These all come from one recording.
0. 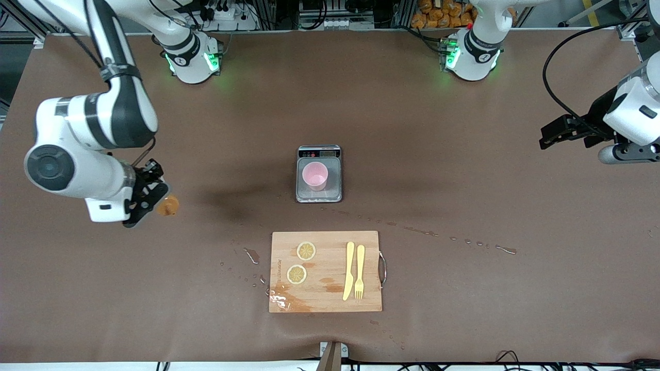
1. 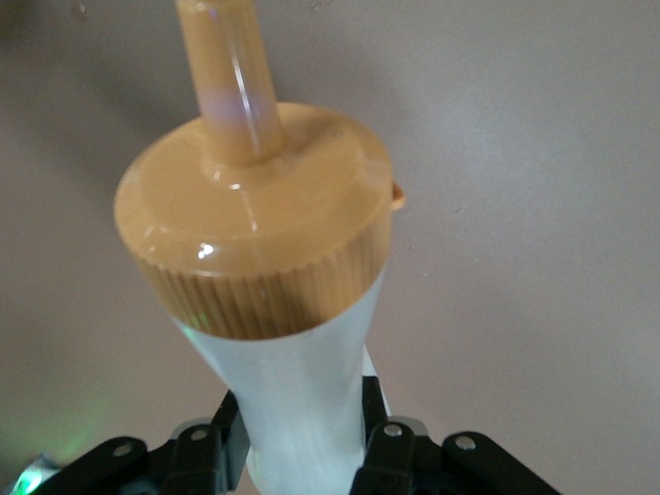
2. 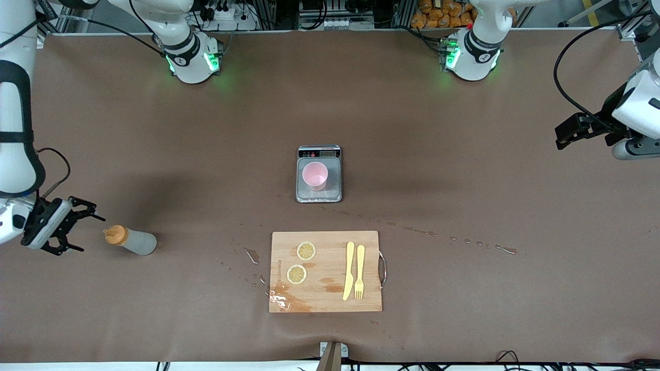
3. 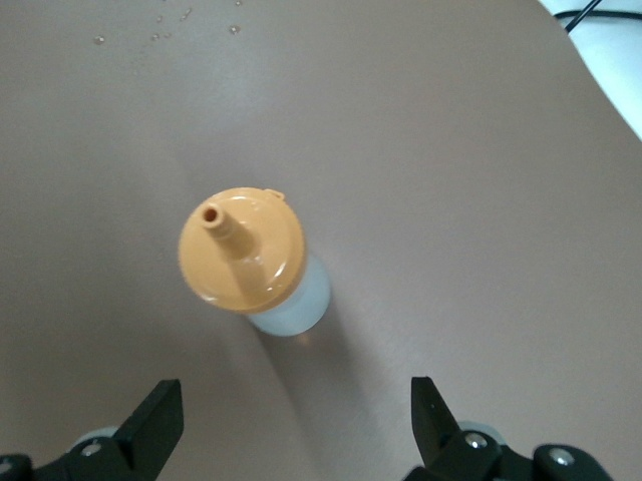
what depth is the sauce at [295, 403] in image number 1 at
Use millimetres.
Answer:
The sauce at [295, 403] in image number 1 appears at a camera distance of 97 millimeters.
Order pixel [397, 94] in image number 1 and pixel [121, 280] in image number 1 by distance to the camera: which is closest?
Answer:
Of pixel [397, 94] in image number 1 and pixel [121, 280] in image number 1, the camera is closer to pixel [397, 94] in image number 1.
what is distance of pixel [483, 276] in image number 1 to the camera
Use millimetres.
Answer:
The distance between the lens and pixel [483, 276] in image number 1 is 379 millimeters.
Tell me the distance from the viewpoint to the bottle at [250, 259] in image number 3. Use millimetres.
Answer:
The distance between the lens and the bottle at [250, 259] in image number 3 is 165 millimeters.
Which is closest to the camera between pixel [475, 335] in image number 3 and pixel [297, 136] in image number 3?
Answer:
Depth-wise, of pixel [475, 335] in image number 3 and pixel [297, 136] in image number 3, the nearer is pixel [475, 335] in image number 3.
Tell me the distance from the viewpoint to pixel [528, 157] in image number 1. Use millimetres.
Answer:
The distance between the camera and pixel [528, 157] in image number 1 comes out to 337 millimeters.
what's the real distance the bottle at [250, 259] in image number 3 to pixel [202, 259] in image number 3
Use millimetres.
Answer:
The distance from the bottle at [250, 259] in image number 3 to pixel [202, 259] in image number 3 is 21 millimeters.
